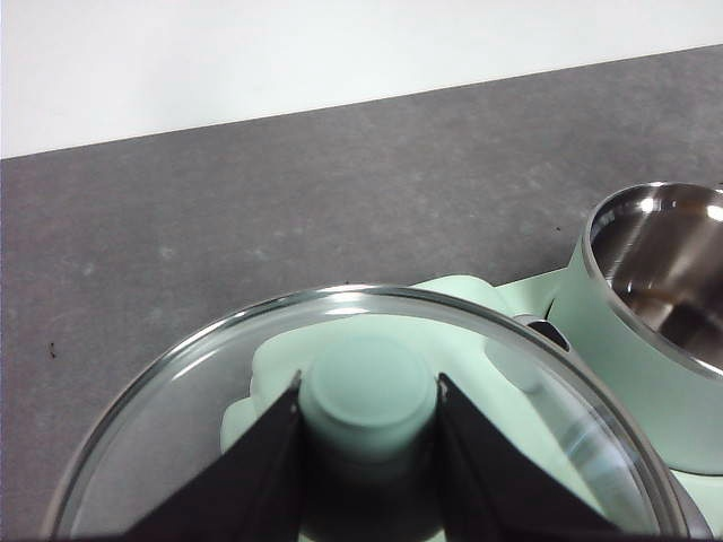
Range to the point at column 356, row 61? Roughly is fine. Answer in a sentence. Seen from the camera, the point at column 356, row 61 lies at a depth of 0.62 m.
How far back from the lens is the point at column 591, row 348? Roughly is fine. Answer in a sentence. Seen from the camera, the point at column 591, row 348 lies at a depth of 0.29 m.
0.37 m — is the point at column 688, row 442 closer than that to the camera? yes
